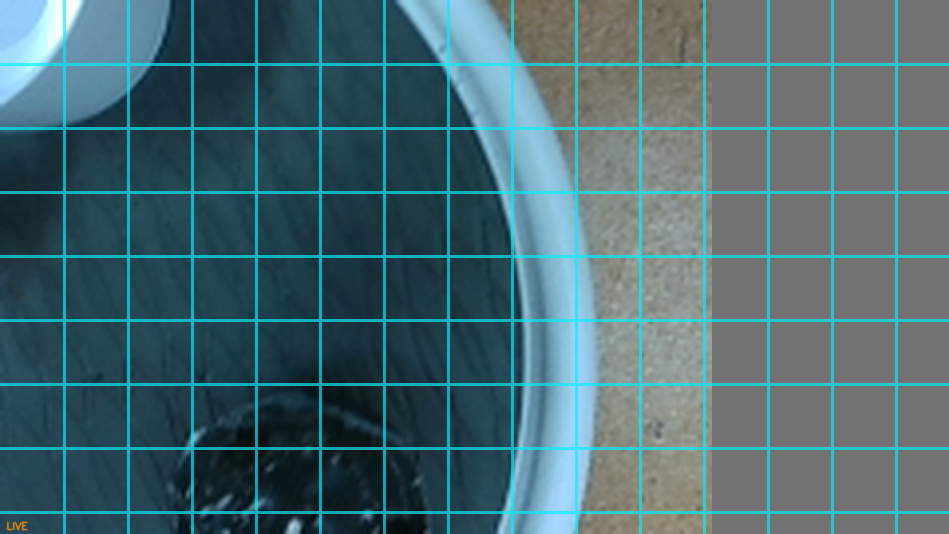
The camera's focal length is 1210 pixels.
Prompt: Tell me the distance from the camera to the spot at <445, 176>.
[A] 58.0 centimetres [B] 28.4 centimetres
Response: [B]

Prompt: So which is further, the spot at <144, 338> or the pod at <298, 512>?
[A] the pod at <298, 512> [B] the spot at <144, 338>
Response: [B]

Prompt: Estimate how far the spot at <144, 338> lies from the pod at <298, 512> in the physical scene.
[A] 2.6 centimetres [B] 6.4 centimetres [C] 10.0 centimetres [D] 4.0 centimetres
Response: [B]

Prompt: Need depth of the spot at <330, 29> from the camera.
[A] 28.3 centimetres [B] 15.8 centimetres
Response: [A]

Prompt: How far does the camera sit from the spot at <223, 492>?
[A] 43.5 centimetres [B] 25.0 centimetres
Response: [B]

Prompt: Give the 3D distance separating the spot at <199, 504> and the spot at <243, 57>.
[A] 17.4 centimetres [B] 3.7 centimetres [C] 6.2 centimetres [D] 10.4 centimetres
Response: [D]

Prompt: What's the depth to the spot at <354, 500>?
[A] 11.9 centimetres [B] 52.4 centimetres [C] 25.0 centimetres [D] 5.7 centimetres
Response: [C]

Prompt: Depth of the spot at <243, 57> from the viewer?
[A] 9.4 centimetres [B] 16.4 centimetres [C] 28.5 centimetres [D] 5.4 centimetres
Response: [C]

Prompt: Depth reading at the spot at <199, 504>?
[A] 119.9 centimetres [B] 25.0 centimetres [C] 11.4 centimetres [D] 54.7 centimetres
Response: [B]

